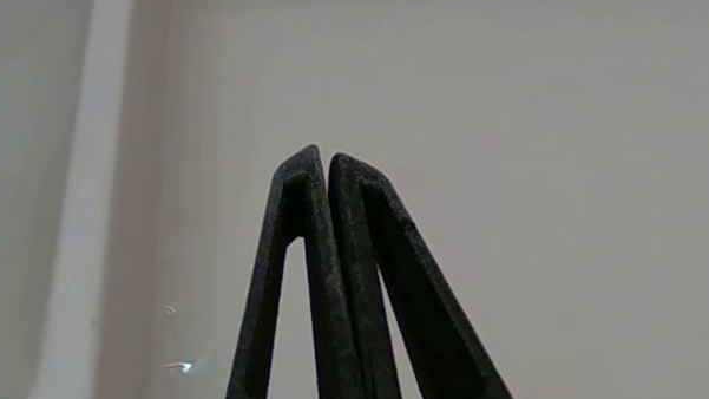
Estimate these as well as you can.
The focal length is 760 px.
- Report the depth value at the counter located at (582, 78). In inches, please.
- 14 in.
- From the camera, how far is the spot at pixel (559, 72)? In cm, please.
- 35 cm.
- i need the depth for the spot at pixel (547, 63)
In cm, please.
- 35 cm.
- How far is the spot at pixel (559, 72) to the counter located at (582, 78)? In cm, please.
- 1 cm.
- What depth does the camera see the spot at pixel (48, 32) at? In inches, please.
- 14 in.
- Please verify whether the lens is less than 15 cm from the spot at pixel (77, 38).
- No.
